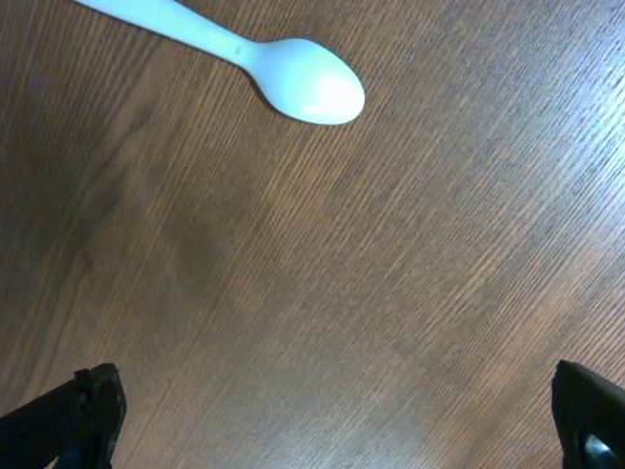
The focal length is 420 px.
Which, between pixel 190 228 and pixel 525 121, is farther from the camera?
pixel 190 228

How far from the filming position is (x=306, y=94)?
19.2cm

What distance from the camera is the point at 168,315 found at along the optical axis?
0.816ft

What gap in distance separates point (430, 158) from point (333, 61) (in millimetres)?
63

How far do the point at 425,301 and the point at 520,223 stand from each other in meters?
0.06

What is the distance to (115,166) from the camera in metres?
0.23

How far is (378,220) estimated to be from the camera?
0.21 metres

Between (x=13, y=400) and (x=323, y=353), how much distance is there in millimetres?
215

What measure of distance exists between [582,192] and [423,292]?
9.0 cm

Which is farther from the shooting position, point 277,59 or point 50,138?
point 50,138

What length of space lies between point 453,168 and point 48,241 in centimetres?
22.6

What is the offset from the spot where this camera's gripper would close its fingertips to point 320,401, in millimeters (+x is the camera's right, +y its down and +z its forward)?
(2, 65, 156)

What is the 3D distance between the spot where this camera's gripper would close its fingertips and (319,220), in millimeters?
130

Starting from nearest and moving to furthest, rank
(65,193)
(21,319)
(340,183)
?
(340,183), (65,193), (21,319)

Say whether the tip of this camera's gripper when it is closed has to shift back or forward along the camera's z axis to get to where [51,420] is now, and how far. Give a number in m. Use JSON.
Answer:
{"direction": "back", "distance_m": 0.022}

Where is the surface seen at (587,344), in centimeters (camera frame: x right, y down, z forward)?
(14.5, 5.8, 21.6)

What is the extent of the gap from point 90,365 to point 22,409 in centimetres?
22.1

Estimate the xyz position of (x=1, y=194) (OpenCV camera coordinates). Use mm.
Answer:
(-174, -22, 241)

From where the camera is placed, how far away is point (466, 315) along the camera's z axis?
0.726 ft

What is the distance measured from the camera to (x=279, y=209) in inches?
8.64

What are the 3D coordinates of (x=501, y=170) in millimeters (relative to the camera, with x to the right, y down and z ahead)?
(90, -31, 197)

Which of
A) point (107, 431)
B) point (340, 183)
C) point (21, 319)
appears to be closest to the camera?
point (107, 431)

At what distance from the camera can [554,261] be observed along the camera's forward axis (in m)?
0.21

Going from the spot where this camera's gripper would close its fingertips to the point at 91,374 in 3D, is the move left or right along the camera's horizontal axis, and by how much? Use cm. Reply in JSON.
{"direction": "left", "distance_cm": 4.8}

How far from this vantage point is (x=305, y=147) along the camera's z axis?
0.682 ft

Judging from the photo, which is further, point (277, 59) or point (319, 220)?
point (319, 220)

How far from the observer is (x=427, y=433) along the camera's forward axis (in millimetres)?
247
